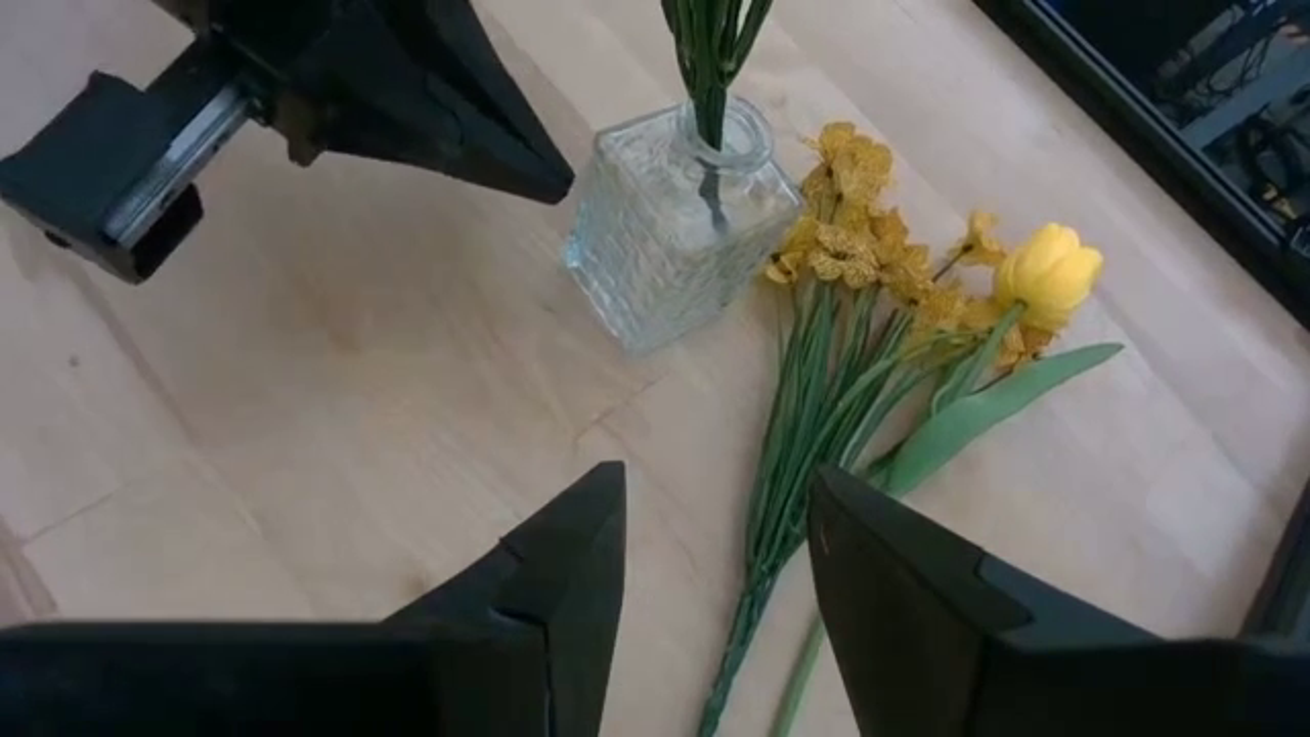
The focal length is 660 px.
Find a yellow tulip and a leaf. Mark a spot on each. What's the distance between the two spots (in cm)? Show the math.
Yellow tulip: at (1049, 273), depth ≈ 28.2 cm
Leaf: at (971, 416), depth ≈ 25.8 cm
Difference in the image plane ≈ 7.5 cm
Depth difference = 28.2 - 25.8 = 2.4 cm
Straight-line distance = sqrt(difference in the image plane^2 + depth difference^2) = sqrt(7.5^2 + 2.4^2) = 7.9 cm
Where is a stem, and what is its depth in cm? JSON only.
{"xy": [789, 707], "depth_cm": 22.2}
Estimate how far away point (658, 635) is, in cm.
21.9
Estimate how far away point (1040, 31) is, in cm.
42.2
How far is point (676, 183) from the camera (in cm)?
19.9
